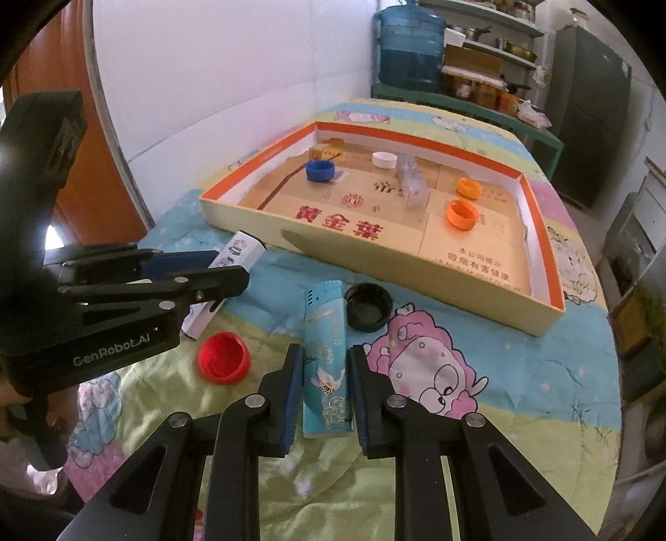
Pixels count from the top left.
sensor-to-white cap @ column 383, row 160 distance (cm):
26.6
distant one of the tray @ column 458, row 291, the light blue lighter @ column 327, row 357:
tray
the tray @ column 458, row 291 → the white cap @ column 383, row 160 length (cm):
19.0
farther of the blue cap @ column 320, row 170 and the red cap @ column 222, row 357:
blue cap
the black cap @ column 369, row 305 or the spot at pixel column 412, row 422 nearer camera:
spot at pixel column 412, row 422
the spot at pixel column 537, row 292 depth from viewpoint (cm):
15.4
